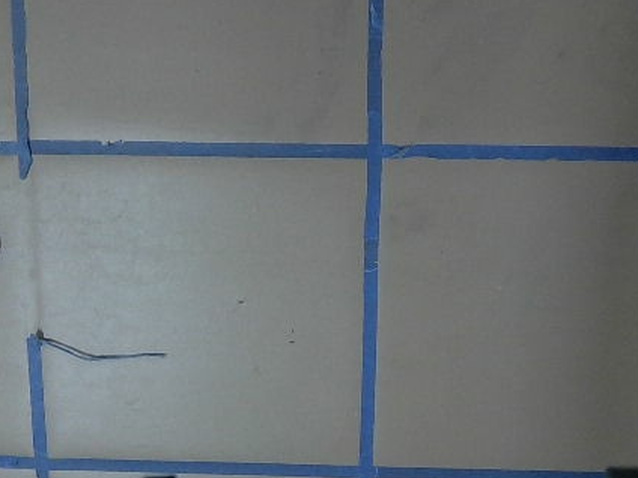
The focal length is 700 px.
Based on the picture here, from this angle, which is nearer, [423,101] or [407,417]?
[423,101]

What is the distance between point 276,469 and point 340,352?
10.5cm

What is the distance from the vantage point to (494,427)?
1.686ft

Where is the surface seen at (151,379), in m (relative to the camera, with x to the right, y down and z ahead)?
(-0.124, 0.104, 0.522)

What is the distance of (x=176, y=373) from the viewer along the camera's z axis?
0.520 meters

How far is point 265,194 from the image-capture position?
1.620 feet

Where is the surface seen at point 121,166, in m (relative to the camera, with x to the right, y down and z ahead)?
(-0.139, -0.052, 0.495)

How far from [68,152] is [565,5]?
14.05 inches

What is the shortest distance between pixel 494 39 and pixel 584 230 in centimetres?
14.8

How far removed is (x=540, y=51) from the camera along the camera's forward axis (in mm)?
467

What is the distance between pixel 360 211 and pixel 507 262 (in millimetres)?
112

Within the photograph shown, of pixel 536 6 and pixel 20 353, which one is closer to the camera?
pixel 536 6

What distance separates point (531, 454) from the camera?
20.32 inches

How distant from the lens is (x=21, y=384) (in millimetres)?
527

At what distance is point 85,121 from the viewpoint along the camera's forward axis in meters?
0.491

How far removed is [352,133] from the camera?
1.585 feet

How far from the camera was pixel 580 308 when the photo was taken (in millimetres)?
496

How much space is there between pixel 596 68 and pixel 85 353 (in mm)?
418

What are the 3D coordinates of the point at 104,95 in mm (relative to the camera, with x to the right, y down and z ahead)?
(-149, -100, 487)

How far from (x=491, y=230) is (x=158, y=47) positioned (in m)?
0.264
